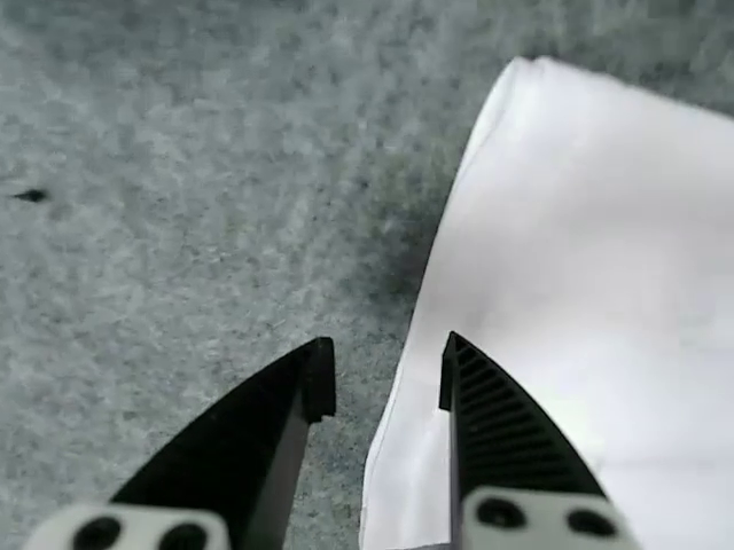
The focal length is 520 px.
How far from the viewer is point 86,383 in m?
0.16

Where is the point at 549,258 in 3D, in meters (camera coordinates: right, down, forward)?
(0.052, -0.003, 0.138)

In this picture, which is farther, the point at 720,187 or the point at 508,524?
the point at 720,187

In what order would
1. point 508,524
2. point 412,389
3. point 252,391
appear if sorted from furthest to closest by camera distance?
point 412,389
point 252,391
point 508,524

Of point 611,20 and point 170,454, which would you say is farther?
point 611,20

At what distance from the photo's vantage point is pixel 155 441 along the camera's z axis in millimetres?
166

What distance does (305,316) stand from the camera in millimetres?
146

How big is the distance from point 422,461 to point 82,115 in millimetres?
139

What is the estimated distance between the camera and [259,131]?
0.12m

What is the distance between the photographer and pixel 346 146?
4.96 inches

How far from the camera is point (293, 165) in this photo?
0.420ft

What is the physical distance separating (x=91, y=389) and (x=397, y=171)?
0.366ft

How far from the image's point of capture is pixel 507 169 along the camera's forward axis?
0.13 m

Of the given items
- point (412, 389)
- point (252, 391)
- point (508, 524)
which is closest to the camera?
point (508, 524)

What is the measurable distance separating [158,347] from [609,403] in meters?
0.14

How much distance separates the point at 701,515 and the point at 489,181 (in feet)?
0.49

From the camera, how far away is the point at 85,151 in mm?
127

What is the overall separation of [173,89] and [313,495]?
0.13m

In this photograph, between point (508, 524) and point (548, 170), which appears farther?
point (548, 170)

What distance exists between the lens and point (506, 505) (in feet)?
0.25

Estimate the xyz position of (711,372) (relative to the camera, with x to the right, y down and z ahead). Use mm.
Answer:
(106, 31, 154)

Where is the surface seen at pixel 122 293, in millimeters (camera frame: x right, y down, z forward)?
(-63, 7, 143)

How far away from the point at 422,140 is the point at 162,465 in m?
0.09
